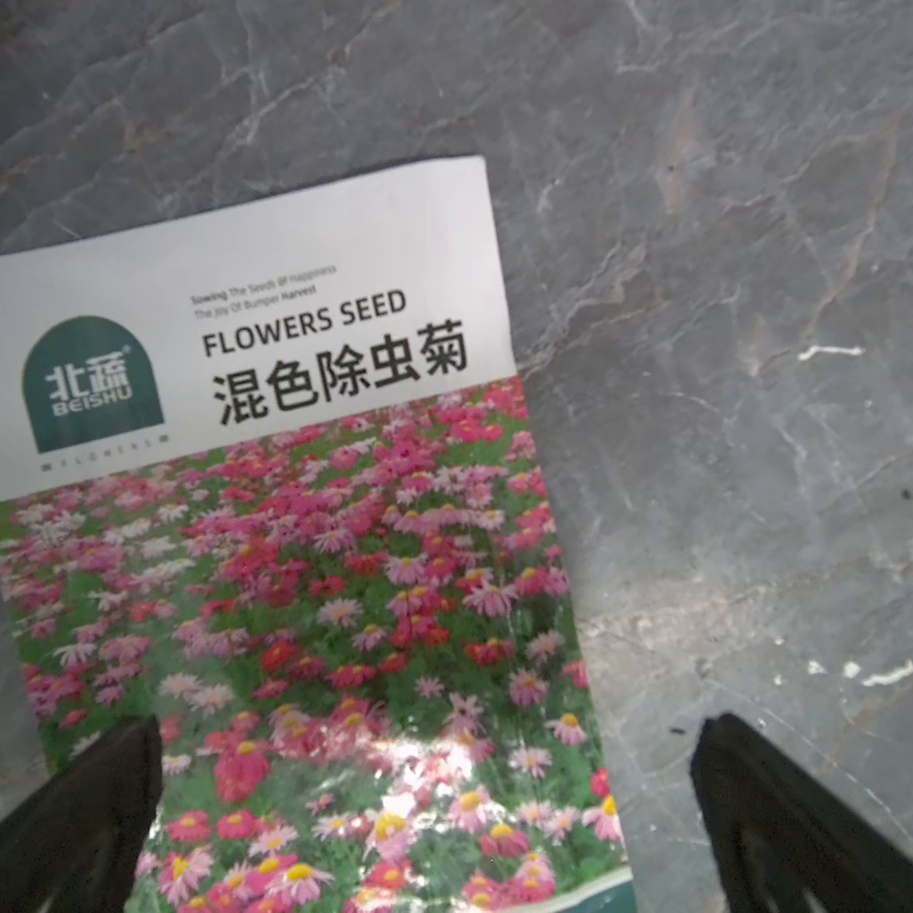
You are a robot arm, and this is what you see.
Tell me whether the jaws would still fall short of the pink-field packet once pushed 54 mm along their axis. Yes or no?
no
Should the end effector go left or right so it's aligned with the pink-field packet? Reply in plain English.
Horizontally, the pink-field packet is offset from the gripper to the left.
